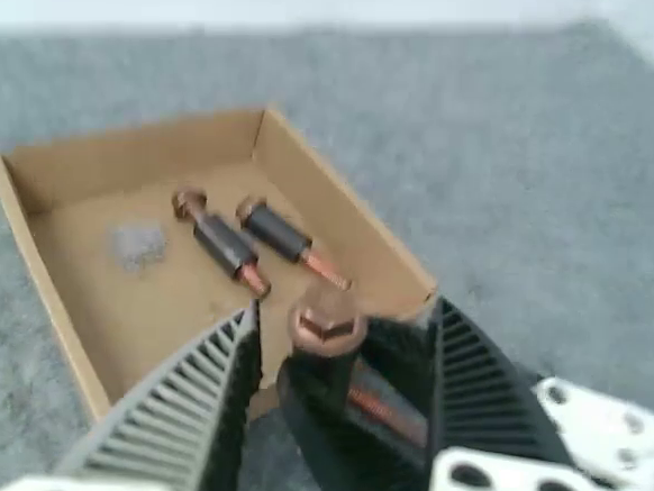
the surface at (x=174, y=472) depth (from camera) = 8 cm
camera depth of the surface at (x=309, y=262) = 28 cm
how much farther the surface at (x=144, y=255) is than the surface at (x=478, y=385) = 16 cm
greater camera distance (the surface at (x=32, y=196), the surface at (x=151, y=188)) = the surface at (x=151, y=188)
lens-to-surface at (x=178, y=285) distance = 26 cm
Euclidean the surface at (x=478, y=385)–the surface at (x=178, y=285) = 19 cm
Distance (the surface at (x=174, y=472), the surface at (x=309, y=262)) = 20 cm
